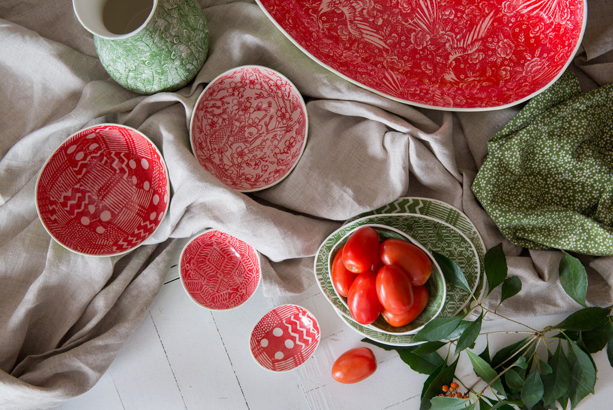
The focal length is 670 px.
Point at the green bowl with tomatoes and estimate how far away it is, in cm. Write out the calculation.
Position in the image: (419, 295)
Edge pixels: (319, 249), (440, 310)
Size in the image = sqrt((440 - 319)^2 + (310 - 249)^2) = 136 px
Physical size ≈ 15.5 cm
Distance = focal length * physical size / size in the image = 670 * 15.5 / 136 = 76.4 cm
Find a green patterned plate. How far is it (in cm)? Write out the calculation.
Position in the image: (431, 241)
Edge pixels: (319, 286), (476, 250)
Size in the image = sqrt((476 - 319)^2 + (286 - 250)^2) = 161 px
Physical size ≈ 18.9 cm
Distance = focal length * physical size / size in the image = 670 * 18.9 / 161 = 78.7 cm
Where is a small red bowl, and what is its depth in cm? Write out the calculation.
Position in the image: (219, 271)
Edge pixels: (181, 252), (257, 289)
Size in the image = sqrt((257 - 181)^2 + (289 - 252)^2) = 85 px
Physical size ≈ 10.6 cm
Distance = focal length * physical size / size in the image = 670 * 10.6 / 85 = 83.6 cm
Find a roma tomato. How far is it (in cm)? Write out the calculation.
Position in the image: (407, 259)
Edge pixels: (382, 241), (430, 275)
Size in the image = sqrt((430 - 382)^2 + (275 - 241)^2) = 59 px
Physical size ≈ 6.4 cm
Distance = focal length * physical size / size in the image = 670 * 6.4 / 59 = 72.7 cm
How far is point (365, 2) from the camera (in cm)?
80.0
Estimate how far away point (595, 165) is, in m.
0.777
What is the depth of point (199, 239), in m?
0.830
